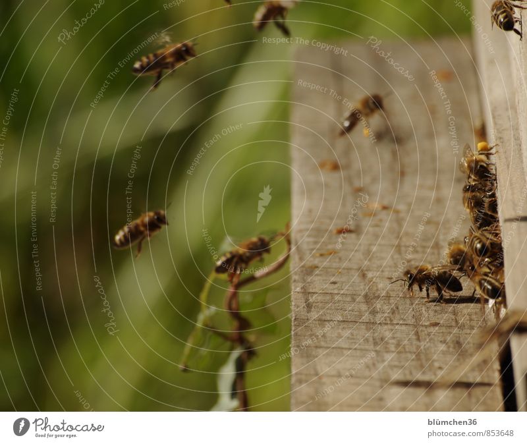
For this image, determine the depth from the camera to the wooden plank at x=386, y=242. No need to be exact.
Approximately 8 inches.

